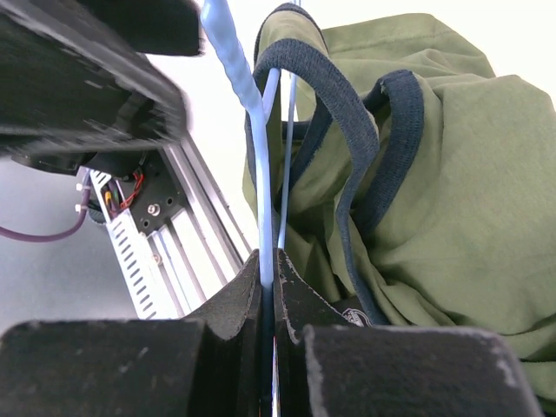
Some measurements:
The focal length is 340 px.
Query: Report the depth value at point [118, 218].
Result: It's roughly 407 millimetres from the lens.
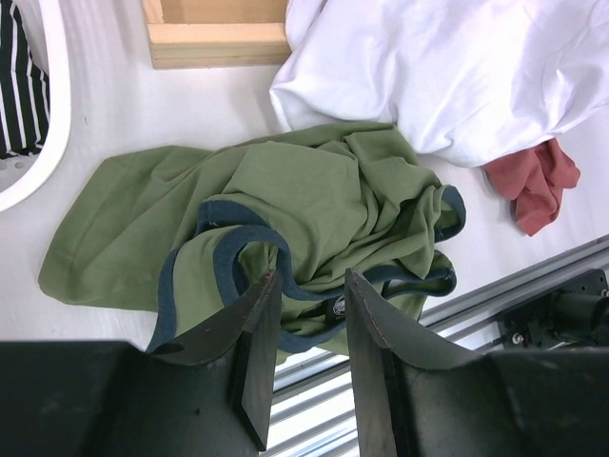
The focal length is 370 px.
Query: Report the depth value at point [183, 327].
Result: It's roughly 270 millimetres from the lens.
